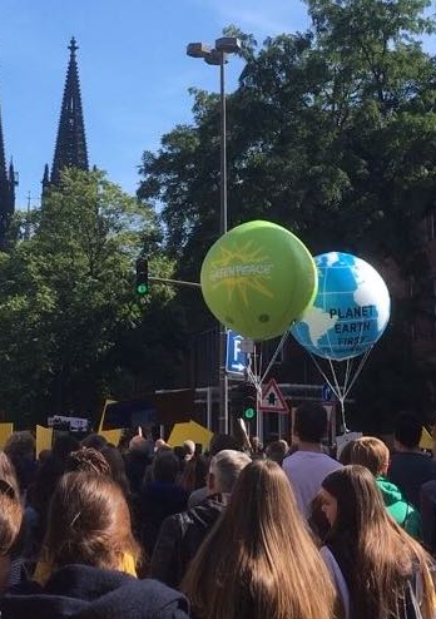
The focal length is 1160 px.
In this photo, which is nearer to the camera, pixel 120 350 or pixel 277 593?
pixel 277 593

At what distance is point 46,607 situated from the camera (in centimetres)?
283

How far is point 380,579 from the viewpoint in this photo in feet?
13.9

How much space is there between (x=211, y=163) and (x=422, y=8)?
8.11 m

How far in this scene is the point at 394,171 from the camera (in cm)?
3304

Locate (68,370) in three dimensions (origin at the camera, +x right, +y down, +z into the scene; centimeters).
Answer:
(-675, 273, 5248)

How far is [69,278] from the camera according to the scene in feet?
172

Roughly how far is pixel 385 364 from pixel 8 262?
25843 millimetres

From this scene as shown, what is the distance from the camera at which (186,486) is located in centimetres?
973

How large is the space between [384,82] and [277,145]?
157 inches

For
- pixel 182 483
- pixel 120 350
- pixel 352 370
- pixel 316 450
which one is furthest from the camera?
pixel 120 350

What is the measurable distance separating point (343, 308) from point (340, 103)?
2162cm

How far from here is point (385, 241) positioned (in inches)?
1320

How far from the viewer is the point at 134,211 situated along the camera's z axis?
56461mm

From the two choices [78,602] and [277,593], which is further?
[277,593]

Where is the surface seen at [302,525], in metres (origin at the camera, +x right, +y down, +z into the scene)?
(0.28, 0.71, 3.87)

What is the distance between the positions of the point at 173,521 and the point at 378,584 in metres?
1.52

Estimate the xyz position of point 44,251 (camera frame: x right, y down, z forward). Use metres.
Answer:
(-8.18, -2.75, 54.63)

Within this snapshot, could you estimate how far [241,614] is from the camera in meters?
3.64

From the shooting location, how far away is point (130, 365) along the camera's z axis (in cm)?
5442

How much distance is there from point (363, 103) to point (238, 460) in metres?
29.4

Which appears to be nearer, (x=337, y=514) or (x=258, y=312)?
(x=337, y=514)

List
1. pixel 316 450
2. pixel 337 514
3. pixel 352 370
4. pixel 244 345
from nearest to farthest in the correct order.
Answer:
pixel 337 514 → pixel 316 450 → pixel 244 345 → pixel 352 370
